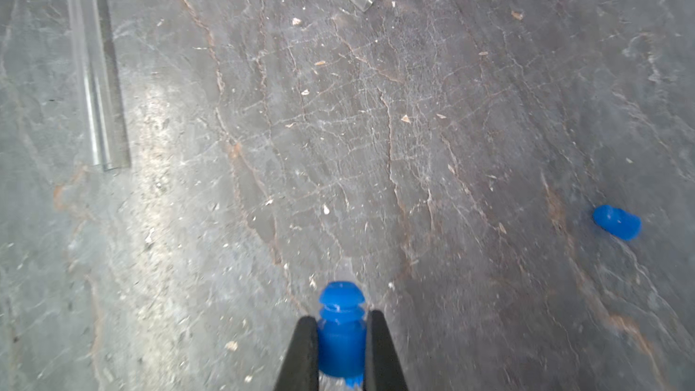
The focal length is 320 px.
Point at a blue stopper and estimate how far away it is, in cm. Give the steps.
Pixel: (340, 333)
Endpoints: (318, 332), (365, 334)
Size in the image = √((365 − 318)² + (334 − 332)²) = 47 px
Physical size ≈ 1.4 cm
Depth = focal length × physical size / size in the image = 320 × 1.4 / 47 = 9.5 cm
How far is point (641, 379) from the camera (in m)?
0.197
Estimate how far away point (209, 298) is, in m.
0.182
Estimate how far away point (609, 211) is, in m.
0.200
